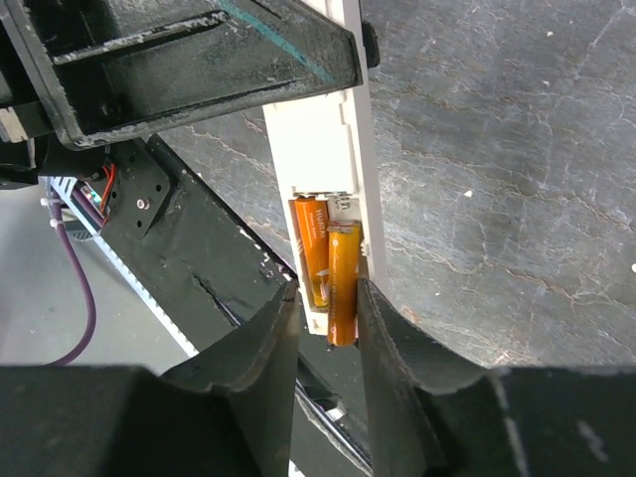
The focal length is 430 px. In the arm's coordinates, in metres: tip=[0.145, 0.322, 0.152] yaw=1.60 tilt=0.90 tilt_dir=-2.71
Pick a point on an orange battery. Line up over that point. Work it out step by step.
Orange battery: at (345, 231)
Going straight down, the gripper lands at: (328, 289)
Error right in the image ≈ 0.009 m
Error up in the image ≈ 0.021 m
Image right, in the arm's axes = (cos(yaw), sin(yaw)) = (cos(1.60), sin(1.60)) = (-0.029, 1.000)
Image up, in the arm's axes = (-sin(yaw), cos(yaw)) = (-1.000, -0.029)
Move = error right × image right + error up × image up = 0.009 × (-0.029, 1.000) + 0.021 × (-1.000, -0.029) = (-0.021, 0.008) m
Target = tip + move = (0.145, 0.322) + (-0.021, 0.008) = (0.124, 0.330) m
Distance to move = √((-0.021)² + 0.008²) = 0.022 m
Already lined up (within 0.02 m)? 0.022 ≥ 0.02, so no
